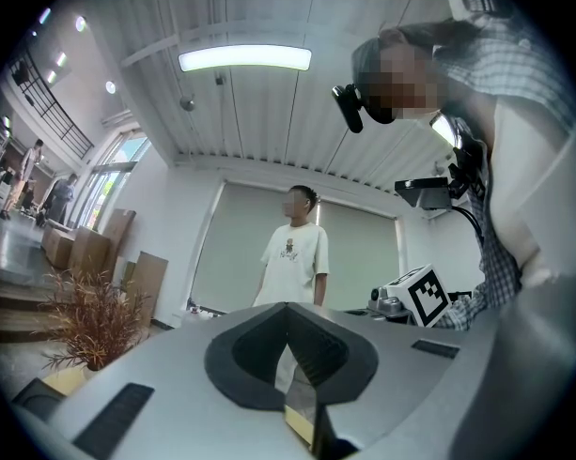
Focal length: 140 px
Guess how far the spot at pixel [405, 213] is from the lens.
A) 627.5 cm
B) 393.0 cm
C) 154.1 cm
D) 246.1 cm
D
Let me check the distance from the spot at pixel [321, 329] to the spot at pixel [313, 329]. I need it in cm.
0.8 cm
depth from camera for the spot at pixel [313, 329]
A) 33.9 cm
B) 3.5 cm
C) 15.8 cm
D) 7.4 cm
D
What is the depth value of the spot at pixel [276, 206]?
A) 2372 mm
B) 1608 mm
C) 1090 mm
A
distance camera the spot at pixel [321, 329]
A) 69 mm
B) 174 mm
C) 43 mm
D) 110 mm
A
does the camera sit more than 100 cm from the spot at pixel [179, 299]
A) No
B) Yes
B
